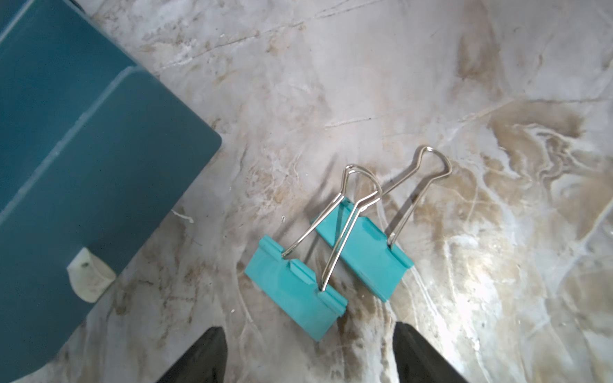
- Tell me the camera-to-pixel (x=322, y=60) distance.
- Roughly 15.0 centimeters.
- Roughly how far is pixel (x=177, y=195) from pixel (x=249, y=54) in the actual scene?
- About 9.7 centimeters, straight-line.
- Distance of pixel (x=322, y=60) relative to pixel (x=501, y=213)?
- Close to 13.0 centimeters.
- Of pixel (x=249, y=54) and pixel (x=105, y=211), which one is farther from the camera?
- That would be pixel (x=249, y=54).
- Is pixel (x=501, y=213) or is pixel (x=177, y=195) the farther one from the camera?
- The farther one is pixel (x=177, y=195).
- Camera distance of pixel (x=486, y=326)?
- I'd estimate 11.0 centimeters.
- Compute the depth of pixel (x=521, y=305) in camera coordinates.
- Close to 11.0 centimeters.
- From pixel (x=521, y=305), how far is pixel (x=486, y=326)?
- It's about 2.0 centimeters.
